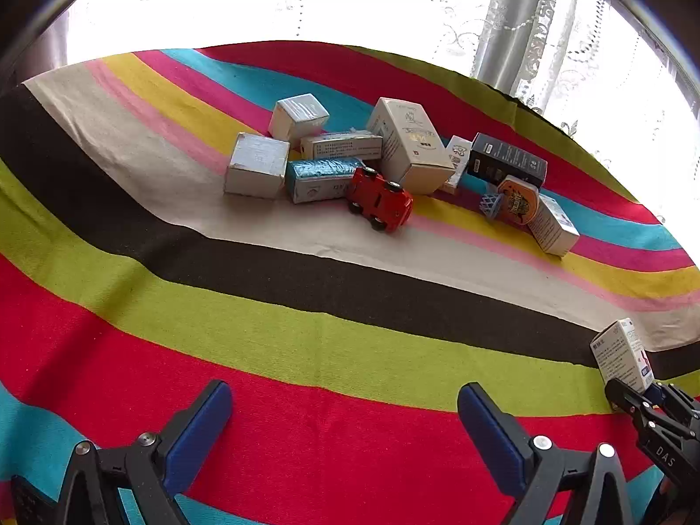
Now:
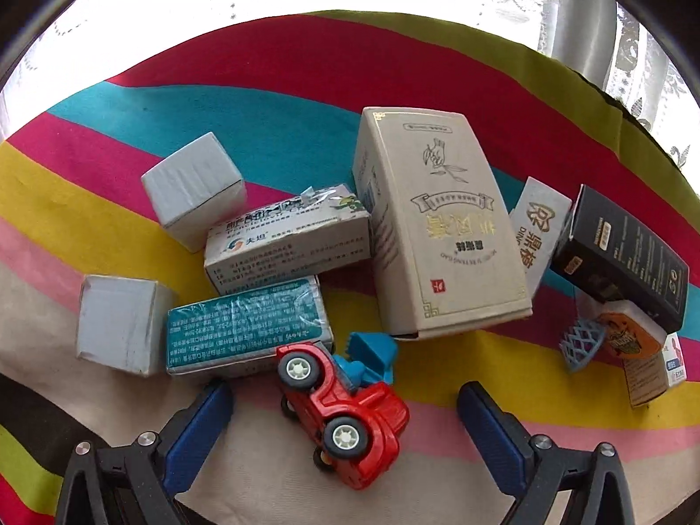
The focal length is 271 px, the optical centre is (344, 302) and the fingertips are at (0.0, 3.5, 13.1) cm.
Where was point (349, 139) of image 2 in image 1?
[362, 114]
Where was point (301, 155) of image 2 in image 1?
[338, 118]
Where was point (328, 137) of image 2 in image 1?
[352, 111]
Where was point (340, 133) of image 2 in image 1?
[358, 111]
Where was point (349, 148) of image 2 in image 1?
[362, 118]
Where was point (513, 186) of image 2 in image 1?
[446, 142]
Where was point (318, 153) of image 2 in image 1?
[347, 119]
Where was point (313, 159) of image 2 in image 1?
[345, 121]
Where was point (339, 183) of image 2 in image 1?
[364, 129]
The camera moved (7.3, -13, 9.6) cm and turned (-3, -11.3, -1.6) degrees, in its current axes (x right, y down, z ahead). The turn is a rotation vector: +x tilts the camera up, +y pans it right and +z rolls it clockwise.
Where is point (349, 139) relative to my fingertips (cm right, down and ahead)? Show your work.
Same point in image 1: (362, 114)
Lens distortion: too large to triangulate
Depth: about 13.6 cm
Right of the camera: about 0.3 cm
Down from the camera: about -9.4 cm
Offset = (right, down, depth) - fingertips = (0.3, -9.4, 13.6) - (0.0, 3.5, 13.1) = (0.3, -12.9, 0.5) cm
Between the fingers? no
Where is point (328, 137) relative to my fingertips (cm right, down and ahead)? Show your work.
Same point in image 1: (352, 111)
Lens distortion: too large to triangulate
Depth: about 13.6 cm
Right of the camera: about -0.9 cm
Down from the camera: about -9.6 cm
Offset = (right, down, depth) - fingertips = (-0.9, -9.6, 13.6) - (0.0, 3.5, 13.1) = (-0.9, -13.1, 0.5) cm
Between the fingers? no
